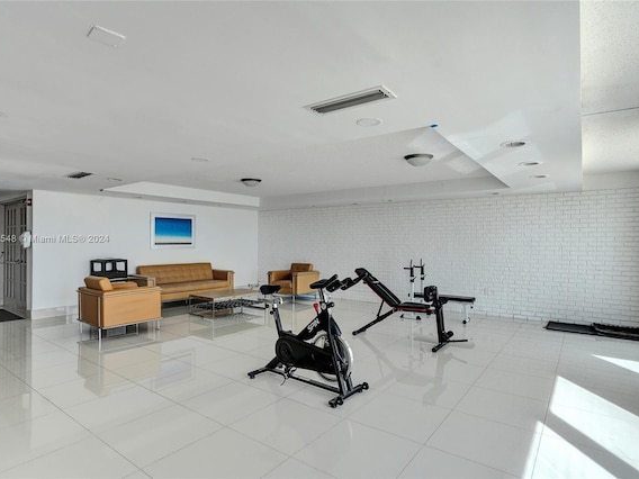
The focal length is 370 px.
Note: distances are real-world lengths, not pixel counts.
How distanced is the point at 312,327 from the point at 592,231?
5.54 metres

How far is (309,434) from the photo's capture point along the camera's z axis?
276 cm

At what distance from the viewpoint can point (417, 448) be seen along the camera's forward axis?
257 centimetres

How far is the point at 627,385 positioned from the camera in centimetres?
373

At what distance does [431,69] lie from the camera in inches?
79.9

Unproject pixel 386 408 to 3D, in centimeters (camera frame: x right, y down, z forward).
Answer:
(58, 147, 321)

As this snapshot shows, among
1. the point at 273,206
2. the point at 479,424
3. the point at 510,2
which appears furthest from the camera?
the point at 273,206

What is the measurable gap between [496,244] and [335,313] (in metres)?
3.52

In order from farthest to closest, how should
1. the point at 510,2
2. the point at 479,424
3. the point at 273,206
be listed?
the point at 273,206 > the point at 479,424 > the point at 510,2

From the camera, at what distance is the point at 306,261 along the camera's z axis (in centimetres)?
1020

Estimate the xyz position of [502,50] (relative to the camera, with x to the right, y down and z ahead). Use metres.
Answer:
(0.91, -0.94, 1.82)

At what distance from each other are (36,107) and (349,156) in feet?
11.3

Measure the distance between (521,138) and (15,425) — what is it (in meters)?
4.84

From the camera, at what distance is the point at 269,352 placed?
15.8 feet

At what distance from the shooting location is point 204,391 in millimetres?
3556

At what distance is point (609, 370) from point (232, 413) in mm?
4167

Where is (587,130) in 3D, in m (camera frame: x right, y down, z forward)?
(2.84, -1.15, 3.88)

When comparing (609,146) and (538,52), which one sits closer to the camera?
(538,52)

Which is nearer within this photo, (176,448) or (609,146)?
(176,448)

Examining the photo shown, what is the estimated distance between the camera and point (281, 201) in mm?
9610

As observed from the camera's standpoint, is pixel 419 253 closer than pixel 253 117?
No

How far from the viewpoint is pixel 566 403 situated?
3.29 m

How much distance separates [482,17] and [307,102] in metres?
1.29
